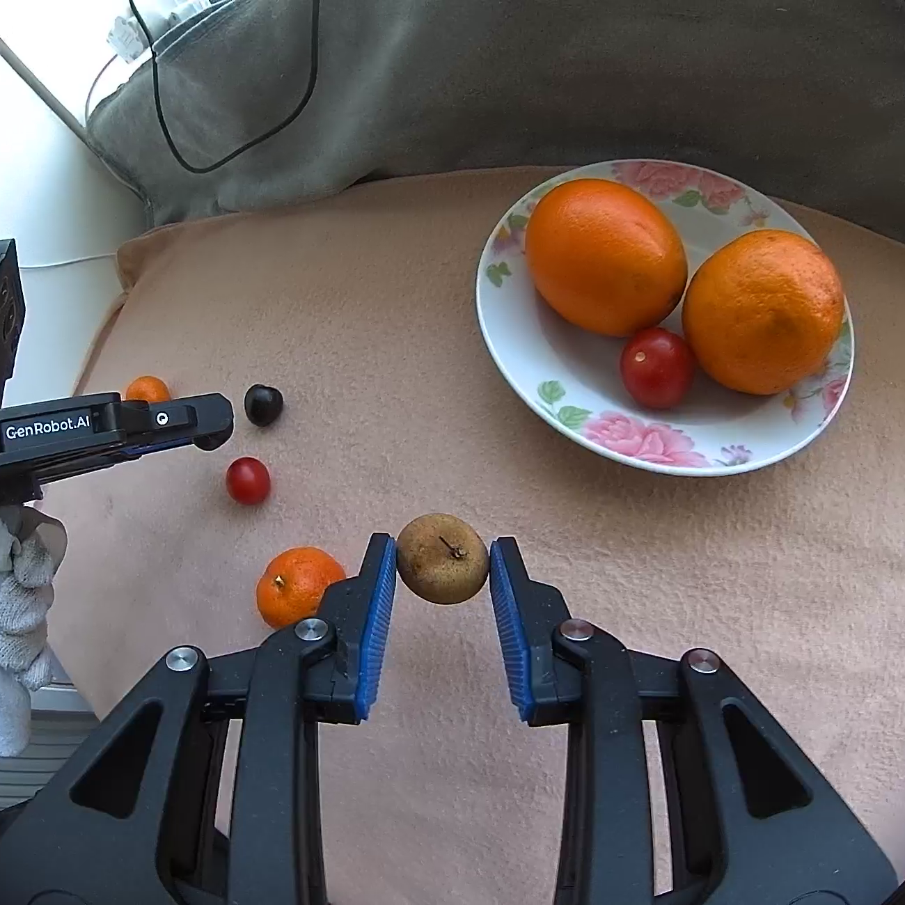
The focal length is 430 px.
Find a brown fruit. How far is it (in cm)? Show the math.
Location: (443, 568)
Edge pixels: (442, 514), (442, 605)
Size in pixels = 605 − 514 = 91 px
Actual size ≈ 2.6 cm
Depth = focal length × actual size / size in pixels = 430 × 2.6 / 91 = 12.3 cm
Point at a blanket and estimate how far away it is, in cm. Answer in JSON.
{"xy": [644, 556], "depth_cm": 14.7}
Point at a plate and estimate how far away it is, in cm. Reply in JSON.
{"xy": [505, 326], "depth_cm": 17.6}
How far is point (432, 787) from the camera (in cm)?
13.3
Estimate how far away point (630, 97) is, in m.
0.152
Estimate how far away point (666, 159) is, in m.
0.183
